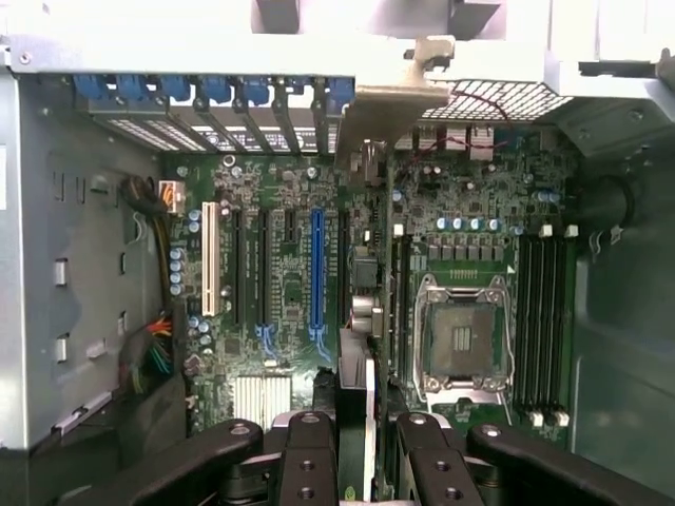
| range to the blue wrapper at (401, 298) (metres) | no blue wrapper visible |
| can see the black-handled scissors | N |
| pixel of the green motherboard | (285, 349) |
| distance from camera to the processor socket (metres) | 0.330 |
